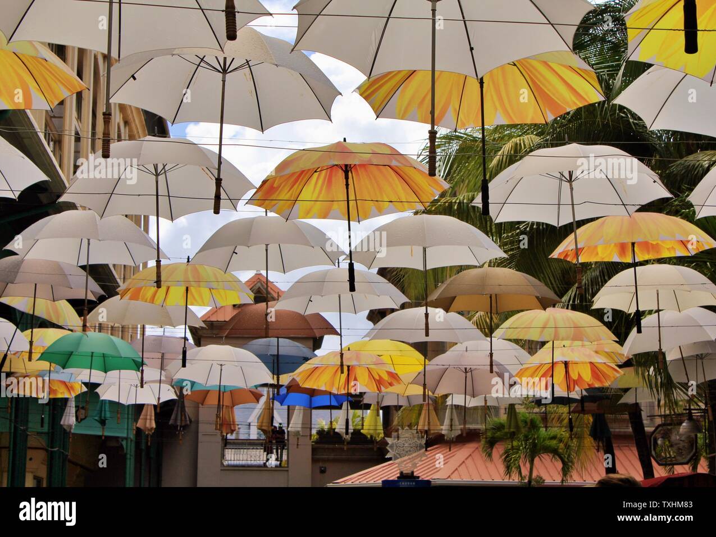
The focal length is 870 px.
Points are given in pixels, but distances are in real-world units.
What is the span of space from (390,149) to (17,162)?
203 inches

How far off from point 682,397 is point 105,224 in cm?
1274

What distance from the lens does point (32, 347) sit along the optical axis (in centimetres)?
1572

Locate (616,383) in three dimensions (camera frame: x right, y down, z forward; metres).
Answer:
(5.46, 2.43, 18.28)

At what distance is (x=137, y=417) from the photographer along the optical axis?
3193cm

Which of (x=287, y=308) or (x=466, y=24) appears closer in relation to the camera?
(x=466, y=24)

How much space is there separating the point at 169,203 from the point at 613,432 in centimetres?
1930

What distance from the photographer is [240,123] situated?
1155 centimetres

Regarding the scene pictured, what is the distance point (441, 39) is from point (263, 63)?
311 cm

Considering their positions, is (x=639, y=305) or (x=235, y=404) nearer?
(x=639, y=305)

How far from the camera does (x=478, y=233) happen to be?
45.6 ft

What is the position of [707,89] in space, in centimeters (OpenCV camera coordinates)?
(431, -222, 1071)

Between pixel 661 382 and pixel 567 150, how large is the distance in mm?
6956

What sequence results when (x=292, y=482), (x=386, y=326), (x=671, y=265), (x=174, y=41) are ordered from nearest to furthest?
(x=174, y=41) < (x=671, y=265) < (x=386, y=326) < (x=292, y=482)

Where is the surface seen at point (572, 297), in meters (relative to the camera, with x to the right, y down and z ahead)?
(4.49, 0.62, 18.15)

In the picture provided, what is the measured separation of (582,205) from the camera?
13383 mm

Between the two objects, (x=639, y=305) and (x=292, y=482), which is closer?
(x=639, y=305)

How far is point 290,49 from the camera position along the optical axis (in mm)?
10795

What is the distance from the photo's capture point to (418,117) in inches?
433

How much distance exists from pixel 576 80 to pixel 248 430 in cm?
3089

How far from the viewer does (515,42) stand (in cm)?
876

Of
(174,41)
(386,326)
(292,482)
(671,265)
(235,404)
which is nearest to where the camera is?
(174,41)

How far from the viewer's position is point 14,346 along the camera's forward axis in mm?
15088
